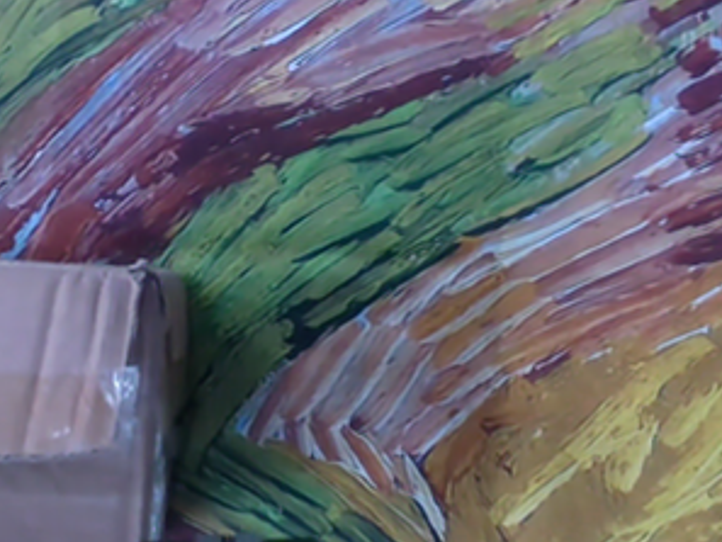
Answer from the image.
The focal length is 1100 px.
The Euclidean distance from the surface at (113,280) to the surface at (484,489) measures 0.211m.
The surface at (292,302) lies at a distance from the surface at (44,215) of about 0.103m.
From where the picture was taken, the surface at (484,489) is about 0.436m away.
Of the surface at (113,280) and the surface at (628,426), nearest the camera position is the surface at (113,280).
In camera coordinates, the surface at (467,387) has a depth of 0.435m.
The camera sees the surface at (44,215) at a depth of 0.417m.
